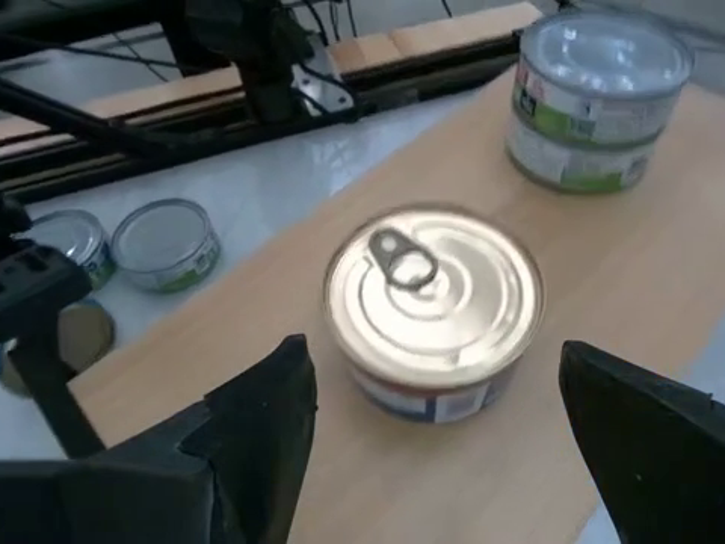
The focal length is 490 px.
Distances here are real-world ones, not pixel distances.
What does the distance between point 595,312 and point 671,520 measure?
0.550ft

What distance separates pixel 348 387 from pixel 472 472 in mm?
63

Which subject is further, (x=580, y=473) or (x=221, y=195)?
(x=221, y=195)

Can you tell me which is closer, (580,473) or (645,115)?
(580,473)

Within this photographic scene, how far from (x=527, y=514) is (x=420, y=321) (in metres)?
0.08

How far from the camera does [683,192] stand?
26.1 cm

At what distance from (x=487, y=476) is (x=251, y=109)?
49.6 cm

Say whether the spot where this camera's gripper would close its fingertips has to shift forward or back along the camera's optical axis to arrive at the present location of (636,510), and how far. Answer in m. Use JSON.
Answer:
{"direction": "back", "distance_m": 0.033}

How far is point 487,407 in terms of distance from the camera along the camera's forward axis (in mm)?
198

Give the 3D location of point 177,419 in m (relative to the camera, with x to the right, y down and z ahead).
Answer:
(-0.025, 0.020, 0.069)

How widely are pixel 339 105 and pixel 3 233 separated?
359 millimetres

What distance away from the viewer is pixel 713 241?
0.780 ft

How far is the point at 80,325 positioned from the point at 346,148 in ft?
1.12

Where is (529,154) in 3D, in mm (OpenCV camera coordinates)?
(93, -65, 264)

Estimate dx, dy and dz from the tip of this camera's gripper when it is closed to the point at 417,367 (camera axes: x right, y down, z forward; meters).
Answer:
(0.000, 0.014, 0.060)

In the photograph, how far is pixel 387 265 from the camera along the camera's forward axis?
0.635 ft

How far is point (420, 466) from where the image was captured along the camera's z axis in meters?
0.19

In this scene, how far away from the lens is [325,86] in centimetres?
56.3

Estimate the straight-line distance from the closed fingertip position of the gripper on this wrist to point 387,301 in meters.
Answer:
0.08

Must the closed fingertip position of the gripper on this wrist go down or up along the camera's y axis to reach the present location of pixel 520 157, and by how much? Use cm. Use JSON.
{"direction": "up", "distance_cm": 8.5}

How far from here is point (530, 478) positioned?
7.01 inches

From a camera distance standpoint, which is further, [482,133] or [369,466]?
[482,133]

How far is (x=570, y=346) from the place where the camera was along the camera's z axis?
0.10 meters

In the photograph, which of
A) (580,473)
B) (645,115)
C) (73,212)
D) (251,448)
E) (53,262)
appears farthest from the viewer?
(73,212)

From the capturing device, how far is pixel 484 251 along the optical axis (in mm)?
193

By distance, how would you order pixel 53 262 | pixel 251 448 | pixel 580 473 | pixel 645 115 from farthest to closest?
pixel 53 262 > pixel 645 115 > pixel 580 473 > pixel 251 448

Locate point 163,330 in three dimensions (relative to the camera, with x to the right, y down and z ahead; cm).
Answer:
(-9.6, 2.8, 24.3)
